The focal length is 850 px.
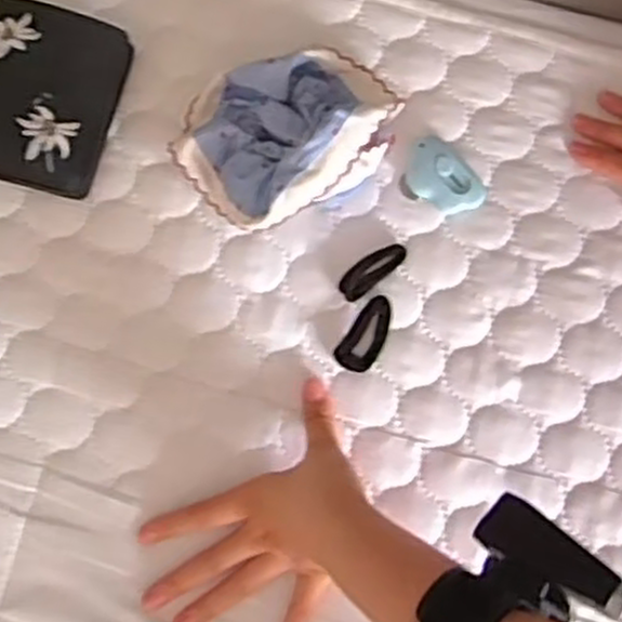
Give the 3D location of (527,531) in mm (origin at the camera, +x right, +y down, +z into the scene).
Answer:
(100, 102, 384)

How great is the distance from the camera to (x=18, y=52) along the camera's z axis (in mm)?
536

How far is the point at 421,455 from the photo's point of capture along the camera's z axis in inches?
19.86

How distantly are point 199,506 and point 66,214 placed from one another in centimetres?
20.2

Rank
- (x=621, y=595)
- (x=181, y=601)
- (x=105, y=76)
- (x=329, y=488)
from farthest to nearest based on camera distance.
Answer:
(x=105, y=76)
(x=181, y=601)
(x=329, y=488)
(x=621, y=595)

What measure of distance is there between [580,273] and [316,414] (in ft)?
0.607

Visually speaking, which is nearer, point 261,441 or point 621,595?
point 621,595

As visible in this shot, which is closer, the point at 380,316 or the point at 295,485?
the point at 295,485

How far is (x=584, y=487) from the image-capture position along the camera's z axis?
0.492 metres

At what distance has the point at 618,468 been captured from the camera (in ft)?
1.618

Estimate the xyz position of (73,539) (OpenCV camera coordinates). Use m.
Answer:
(-0.139, 0.134, 0.504)

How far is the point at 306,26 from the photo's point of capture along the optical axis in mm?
562

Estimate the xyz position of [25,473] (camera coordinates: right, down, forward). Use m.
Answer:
(-0.170, 0.097, 0.515)

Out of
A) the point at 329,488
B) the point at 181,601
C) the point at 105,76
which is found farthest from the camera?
the point at 105,76

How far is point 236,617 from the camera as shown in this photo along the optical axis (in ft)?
1.602

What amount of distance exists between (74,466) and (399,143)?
283 mm

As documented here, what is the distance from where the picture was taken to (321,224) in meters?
0.533

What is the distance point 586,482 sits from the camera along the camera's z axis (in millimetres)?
493

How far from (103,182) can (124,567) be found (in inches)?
9.38

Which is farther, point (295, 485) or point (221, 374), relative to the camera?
point (221, 374)

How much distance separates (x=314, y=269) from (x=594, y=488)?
0.705 ft

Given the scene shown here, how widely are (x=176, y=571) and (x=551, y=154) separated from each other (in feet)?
1.133

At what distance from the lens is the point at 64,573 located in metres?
0.498
